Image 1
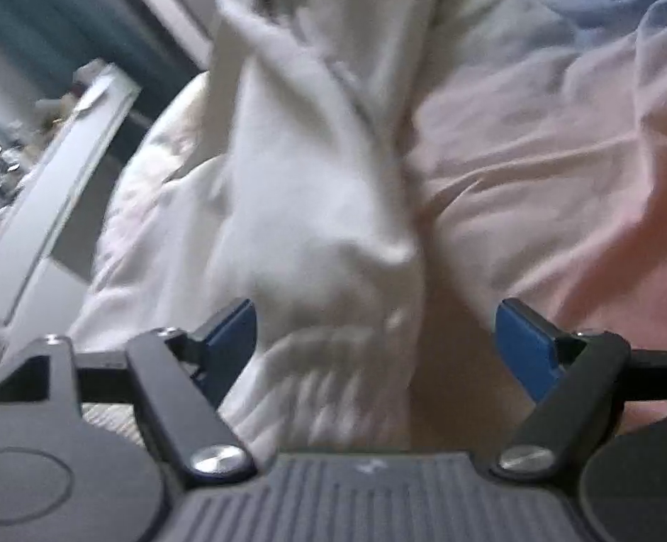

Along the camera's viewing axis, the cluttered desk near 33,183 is 134.8 cm out.
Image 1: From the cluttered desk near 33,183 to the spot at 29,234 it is 16.5 cm.
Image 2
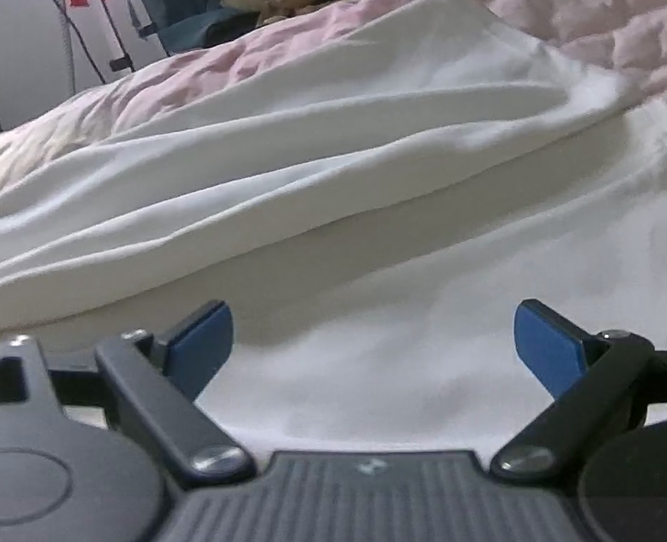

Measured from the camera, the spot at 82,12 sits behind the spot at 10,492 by 100.9 cm.
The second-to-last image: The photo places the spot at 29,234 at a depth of 128.8 cm.
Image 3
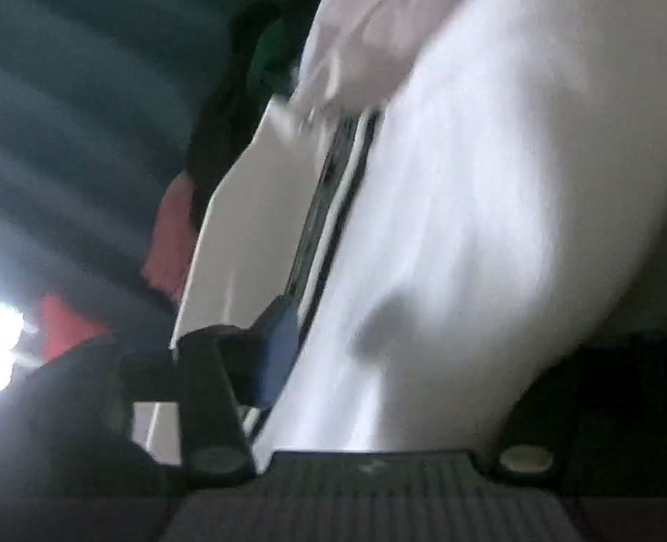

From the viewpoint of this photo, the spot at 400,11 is 23.1 cm away.
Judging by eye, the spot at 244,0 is 123.3 cm from the camera.
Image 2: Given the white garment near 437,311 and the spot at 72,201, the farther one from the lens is the spot at 72,201.
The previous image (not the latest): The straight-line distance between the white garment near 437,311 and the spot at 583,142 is 15.1 cm.
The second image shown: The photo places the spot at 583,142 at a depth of 30.2 cm.
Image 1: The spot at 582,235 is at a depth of 20.1 cm.
